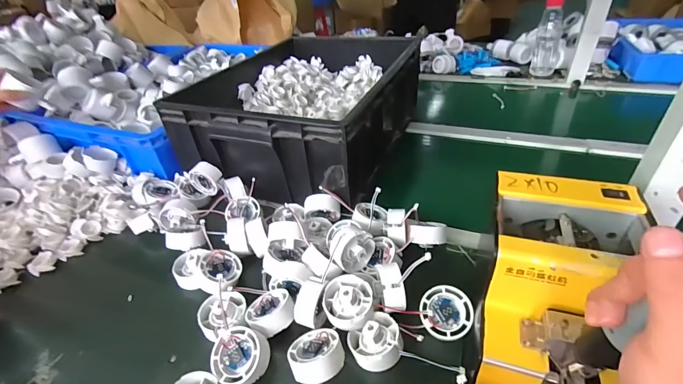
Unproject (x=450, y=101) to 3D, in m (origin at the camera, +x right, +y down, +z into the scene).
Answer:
(0.351, -0.291, 1.108)

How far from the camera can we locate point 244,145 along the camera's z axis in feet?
1.945

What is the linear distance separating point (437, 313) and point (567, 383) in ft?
0.419

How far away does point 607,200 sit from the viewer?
31.9 centimetres

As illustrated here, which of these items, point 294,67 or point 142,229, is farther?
point 294,67

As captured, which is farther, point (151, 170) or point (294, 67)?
point (294, 67)

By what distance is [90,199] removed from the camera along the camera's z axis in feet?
1.984

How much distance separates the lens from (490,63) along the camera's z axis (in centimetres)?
107.8

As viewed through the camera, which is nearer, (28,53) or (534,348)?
(534,348)

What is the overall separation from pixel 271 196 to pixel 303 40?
0.448m

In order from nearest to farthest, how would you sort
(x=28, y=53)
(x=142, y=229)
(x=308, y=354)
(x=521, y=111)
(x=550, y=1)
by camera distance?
(x=308, y=354) < (x=142, y=229) < (x=28, y=53) < (x=550, y=1) < (x=521, y=111)

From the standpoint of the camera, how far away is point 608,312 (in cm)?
19.6

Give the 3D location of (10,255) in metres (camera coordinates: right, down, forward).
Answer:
(-0.512, 0.098, 0.533)

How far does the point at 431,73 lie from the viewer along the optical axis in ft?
3.520

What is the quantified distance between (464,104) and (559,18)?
0.316 meters

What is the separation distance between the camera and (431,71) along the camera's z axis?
3.525ft

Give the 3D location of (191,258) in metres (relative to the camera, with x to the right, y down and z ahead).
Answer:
(-0.204, 0.090, 0.468)

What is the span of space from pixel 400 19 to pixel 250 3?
148.3 cm

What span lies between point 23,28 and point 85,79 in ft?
1.167

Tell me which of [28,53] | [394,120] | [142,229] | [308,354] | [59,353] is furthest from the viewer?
[28,53]

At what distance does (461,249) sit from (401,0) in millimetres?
2328

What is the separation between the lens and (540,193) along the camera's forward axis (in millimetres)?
334

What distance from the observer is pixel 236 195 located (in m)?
0.561
